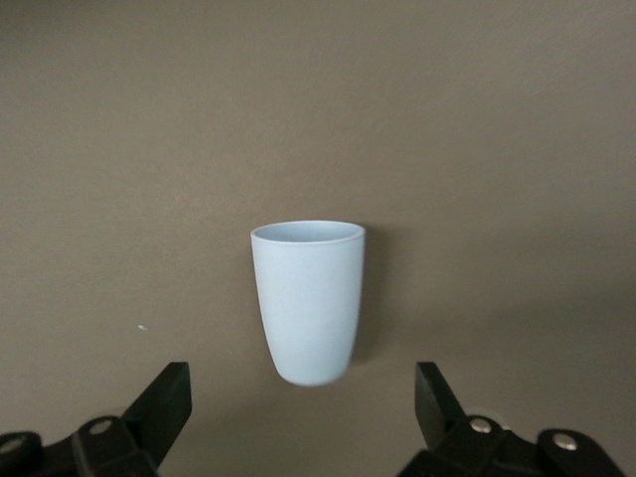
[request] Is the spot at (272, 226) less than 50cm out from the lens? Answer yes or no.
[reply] yes
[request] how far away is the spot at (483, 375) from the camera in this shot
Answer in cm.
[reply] 30.0
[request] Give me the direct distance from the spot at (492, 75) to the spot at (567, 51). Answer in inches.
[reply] 2.0
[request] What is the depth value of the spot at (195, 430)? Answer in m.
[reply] 0.343
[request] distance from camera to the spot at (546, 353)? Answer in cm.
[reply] 29.2
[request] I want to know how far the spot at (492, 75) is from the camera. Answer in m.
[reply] 0.277
